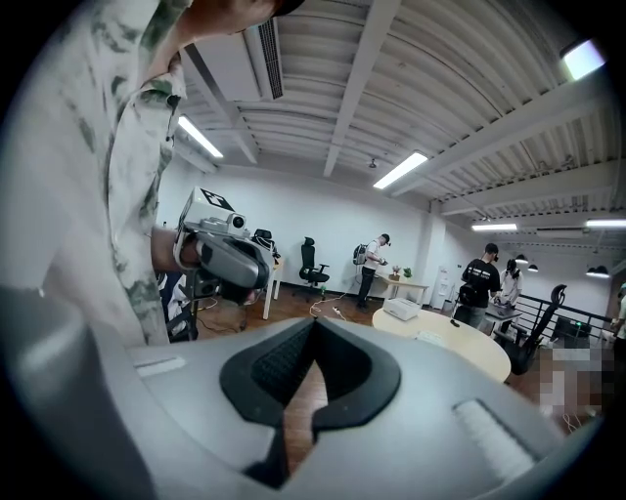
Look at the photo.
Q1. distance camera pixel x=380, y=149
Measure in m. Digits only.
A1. 2.215

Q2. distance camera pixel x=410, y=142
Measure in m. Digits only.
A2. 1.788

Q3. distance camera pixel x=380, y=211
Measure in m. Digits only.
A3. 3.404

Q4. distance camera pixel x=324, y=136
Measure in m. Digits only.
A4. 2.207

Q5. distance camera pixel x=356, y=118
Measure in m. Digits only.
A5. 1.658

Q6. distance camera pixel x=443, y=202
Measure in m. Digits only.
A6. 3.222

